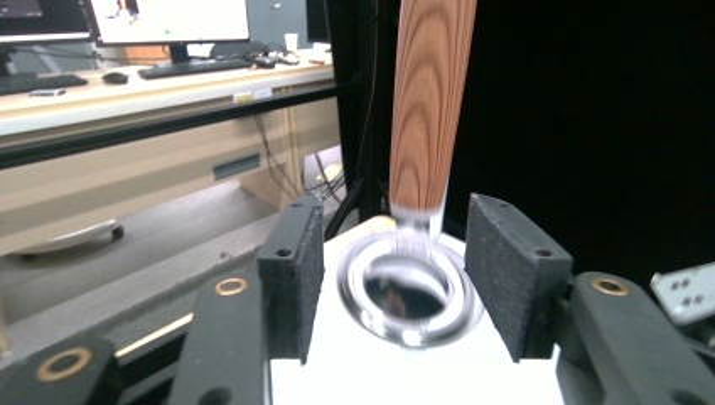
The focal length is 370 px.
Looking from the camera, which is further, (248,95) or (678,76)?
(248,95)

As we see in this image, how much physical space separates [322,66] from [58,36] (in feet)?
3.159

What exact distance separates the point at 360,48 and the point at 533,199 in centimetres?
77.0

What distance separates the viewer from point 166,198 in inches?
53.37

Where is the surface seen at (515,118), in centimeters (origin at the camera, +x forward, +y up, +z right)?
(103.9, 23.7, 45.5)

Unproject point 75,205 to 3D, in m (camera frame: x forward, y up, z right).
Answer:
(1.163, -0.010, -0.903)

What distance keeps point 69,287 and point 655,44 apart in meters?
1.980

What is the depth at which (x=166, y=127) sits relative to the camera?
0.960 metres

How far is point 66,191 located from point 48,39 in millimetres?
564

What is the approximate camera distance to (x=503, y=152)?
1.098 meters

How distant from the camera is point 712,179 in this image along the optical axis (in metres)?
0.791

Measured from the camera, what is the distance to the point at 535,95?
981 millimetres

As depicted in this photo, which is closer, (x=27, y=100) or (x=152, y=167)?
(x=27, y=100)

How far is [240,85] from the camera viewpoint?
1.362 meters

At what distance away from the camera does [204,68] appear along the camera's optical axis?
146.3 cm

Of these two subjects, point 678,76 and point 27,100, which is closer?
point 678,76

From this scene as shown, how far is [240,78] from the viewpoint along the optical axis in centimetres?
140.3

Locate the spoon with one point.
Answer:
(422, 127)
